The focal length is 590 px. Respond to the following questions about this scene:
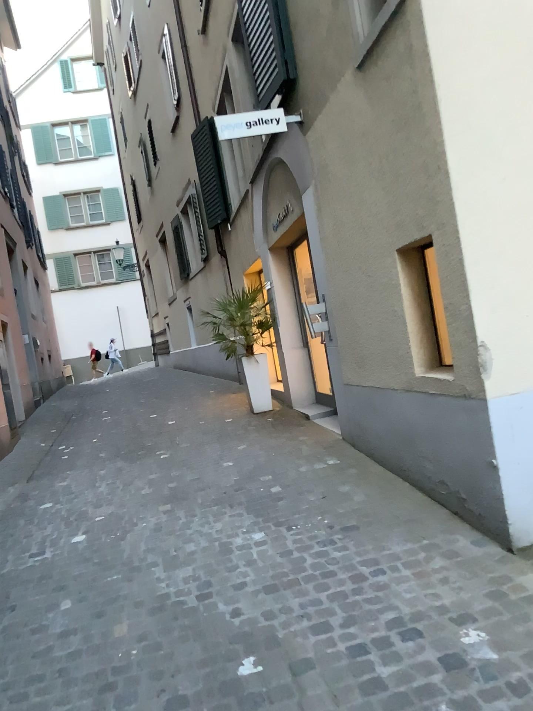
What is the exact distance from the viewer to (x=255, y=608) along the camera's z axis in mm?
2574

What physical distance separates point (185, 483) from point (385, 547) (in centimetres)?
201

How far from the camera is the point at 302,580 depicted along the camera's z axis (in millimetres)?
2746

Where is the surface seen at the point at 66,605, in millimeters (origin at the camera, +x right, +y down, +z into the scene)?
(-963, 1249, 2881)

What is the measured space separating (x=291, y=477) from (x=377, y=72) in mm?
2697

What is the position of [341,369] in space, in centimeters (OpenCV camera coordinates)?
(63, 18, 491)

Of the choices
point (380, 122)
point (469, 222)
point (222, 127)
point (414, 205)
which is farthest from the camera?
point (222, 127)

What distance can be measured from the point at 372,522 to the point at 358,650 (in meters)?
1.16

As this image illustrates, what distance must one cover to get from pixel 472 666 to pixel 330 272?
3.18 metres

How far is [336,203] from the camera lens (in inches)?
169

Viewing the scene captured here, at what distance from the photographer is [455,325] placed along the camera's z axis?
288 cm

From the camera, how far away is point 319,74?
13.9ft

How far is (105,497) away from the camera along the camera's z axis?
4.54m

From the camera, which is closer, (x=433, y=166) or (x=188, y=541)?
(x=433, y=166)

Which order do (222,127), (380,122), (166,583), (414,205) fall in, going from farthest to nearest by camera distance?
(222,127) → (380,122) → (414,205) → (166,583)

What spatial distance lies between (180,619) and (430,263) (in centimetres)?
217

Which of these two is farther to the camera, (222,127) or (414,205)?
(222,127)

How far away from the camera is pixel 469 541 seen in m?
2.89

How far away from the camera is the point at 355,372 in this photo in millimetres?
4602

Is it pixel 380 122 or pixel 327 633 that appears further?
pixel 380 122

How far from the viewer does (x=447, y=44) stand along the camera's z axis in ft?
9.06

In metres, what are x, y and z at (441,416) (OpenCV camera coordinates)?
(0.97, 0.38, 3.26)

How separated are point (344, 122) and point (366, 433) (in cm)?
224
